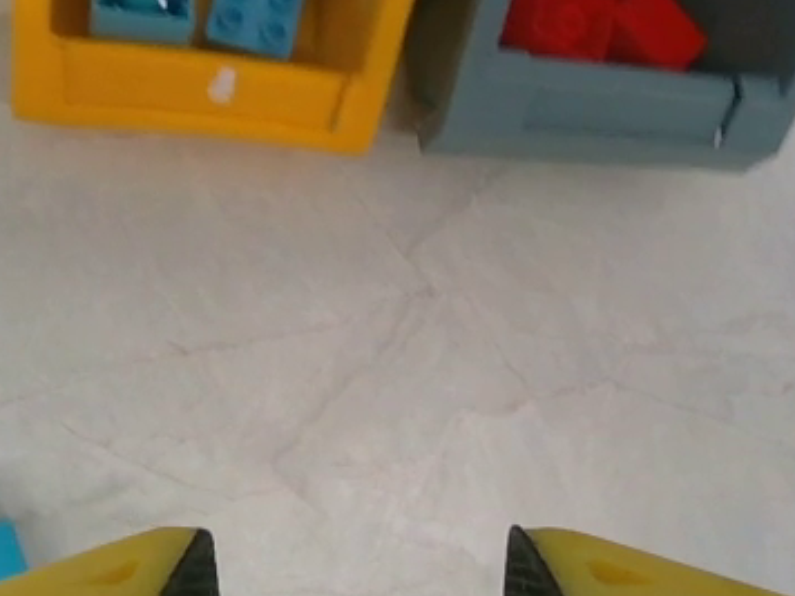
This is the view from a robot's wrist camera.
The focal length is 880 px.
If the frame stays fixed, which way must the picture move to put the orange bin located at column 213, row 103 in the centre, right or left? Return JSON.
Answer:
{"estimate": "right"}
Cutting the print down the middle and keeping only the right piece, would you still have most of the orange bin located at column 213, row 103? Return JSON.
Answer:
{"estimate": "no"}
